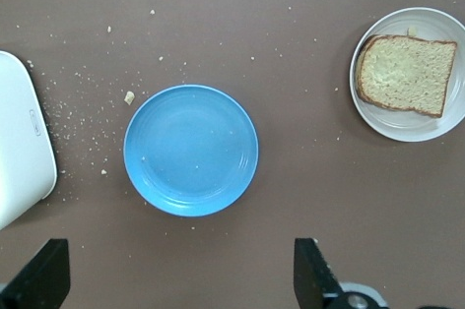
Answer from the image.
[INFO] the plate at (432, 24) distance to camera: 22.1 inches
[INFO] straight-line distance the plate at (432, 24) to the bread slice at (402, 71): 3.3 inches
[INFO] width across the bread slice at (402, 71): 5.4 inches
